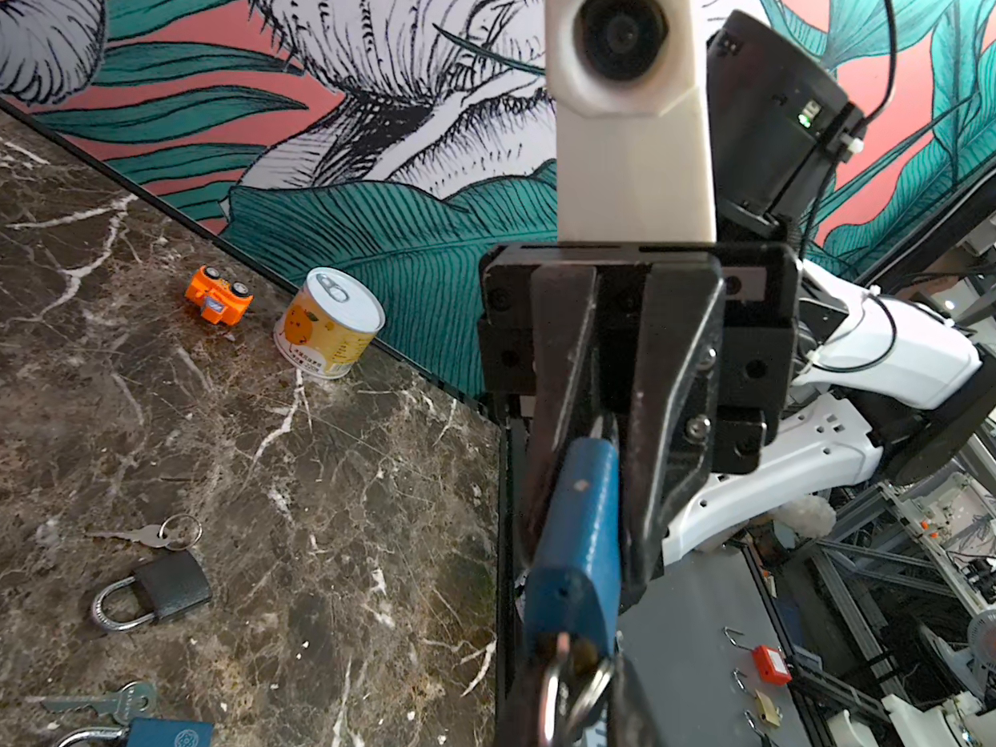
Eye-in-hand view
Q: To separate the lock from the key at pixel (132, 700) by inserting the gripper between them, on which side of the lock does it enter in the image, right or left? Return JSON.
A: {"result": "left"}
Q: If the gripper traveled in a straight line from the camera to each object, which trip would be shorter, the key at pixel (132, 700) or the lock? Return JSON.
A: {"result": "the lock"}
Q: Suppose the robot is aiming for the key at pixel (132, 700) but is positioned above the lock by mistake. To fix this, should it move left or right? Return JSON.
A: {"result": "left"}
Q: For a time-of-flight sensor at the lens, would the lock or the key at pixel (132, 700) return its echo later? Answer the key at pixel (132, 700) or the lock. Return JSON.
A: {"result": "the key"}
